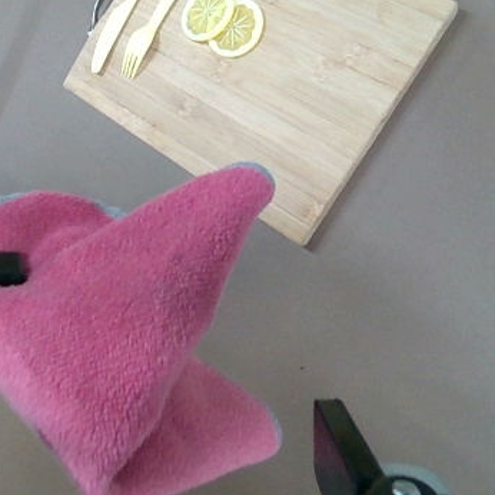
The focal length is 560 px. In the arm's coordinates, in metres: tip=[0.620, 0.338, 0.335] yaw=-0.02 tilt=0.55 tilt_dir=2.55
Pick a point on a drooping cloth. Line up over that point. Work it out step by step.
Drooping cloth: at (116, 346)
Spot straight below the gripper: (234, 379)
Gap right in the image: about -0.020 m
Gap up in the image: about 0.017 m
Image right, in the arm's axes = (cos(yaw), sin(yaw)) = (cos(-0.02), sin(-0.02)) = (1.000, -0.020)
Image up, in the arm's axes = (-sin(yaw), cos(yaw)) = (0.020, 1.000)
Move = gap right * image right + gap up * image up = -0.020 * (1.000, -0.020) + 0.017 * (0.020, 1.000) = (-0.020, 0.017) m
Target = tip + move = (0.620, 0.338) + (-0.020, 0.017) = (0.600, 0.355) m
Length of the move = sqrt((-0.020)^2 + 0.017^2) = 0.026 m
Already lined up (within 0.02 m)? 0.026 >= 0.02, so no
